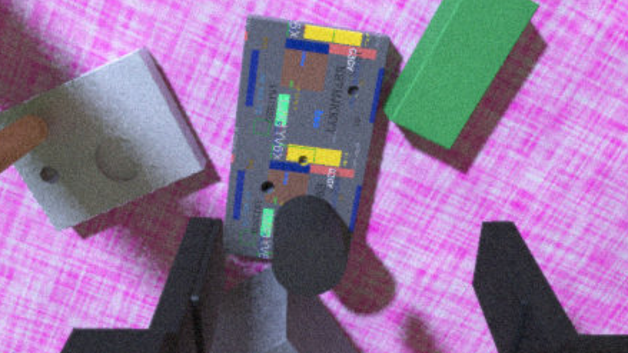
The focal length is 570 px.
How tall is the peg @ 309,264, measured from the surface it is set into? 38 millimetres
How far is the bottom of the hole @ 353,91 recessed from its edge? 4 millimetres
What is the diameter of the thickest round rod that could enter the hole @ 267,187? 7 millimetres
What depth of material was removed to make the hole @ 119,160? 4 millimetres
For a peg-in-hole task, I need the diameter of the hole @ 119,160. 22 millimetres
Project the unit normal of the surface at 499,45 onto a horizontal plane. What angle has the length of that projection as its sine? 0 degrees
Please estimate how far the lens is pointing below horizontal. 69 degrees
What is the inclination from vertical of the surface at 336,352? 0 degrees
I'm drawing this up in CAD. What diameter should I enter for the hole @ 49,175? 9 millimetres
